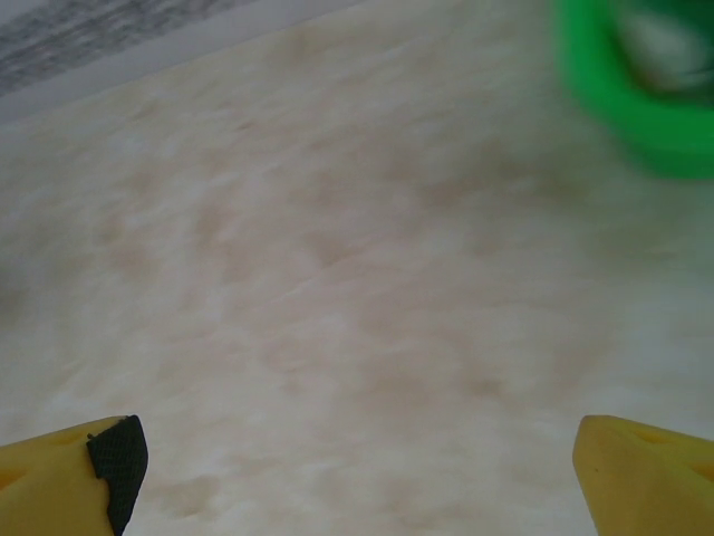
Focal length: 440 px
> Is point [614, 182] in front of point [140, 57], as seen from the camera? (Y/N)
Y.
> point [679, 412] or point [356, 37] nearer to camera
Point [679, 412].
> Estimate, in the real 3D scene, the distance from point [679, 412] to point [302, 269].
24.2 cm.
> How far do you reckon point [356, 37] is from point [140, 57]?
26.2 cm.
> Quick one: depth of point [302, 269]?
33.1 cm.
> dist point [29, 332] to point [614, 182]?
52.8 cm.
